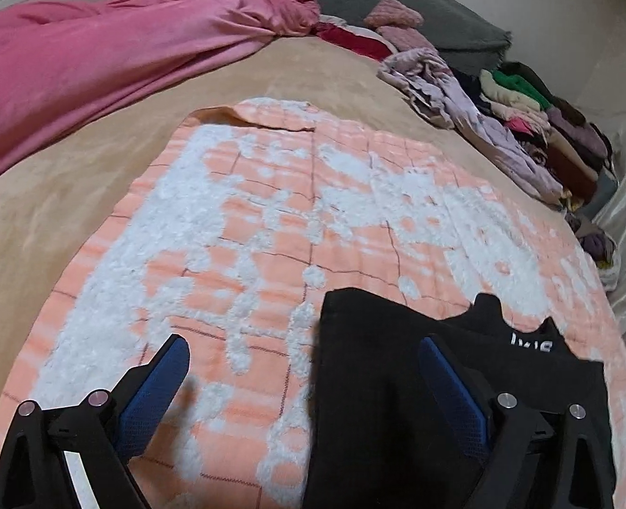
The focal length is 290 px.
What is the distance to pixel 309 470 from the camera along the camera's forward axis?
0.366 feet

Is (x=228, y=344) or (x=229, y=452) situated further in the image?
(x=228, y=344)

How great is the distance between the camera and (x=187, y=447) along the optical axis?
110 millimetres

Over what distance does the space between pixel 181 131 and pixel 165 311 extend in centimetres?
21.5

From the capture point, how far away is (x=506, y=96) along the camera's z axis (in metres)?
1.185

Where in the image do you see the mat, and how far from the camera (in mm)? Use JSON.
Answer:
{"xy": [254, 223], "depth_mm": 218}

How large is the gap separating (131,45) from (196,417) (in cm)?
45.0

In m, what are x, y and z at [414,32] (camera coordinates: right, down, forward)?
(0.545, -1.165, 1.132)

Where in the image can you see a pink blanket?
(65, 77)

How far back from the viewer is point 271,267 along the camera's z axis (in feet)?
0.644

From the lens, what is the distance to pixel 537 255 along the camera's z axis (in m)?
0.382

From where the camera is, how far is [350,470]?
109mm

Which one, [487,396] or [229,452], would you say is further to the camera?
[229,452]

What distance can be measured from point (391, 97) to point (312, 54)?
1.084 feet

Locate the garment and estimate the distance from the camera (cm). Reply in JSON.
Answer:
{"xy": [377, 413], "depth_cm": 12.7}

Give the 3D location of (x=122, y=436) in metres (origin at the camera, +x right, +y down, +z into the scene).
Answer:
(-0.051, 0.049, 0.054)

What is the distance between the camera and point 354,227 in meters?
0.254

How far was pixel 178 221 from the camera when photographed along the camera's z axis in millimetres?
195

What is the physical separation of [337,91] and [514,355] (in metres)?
0.571

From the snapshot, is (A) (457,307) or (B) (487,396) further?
(A) (457,307)
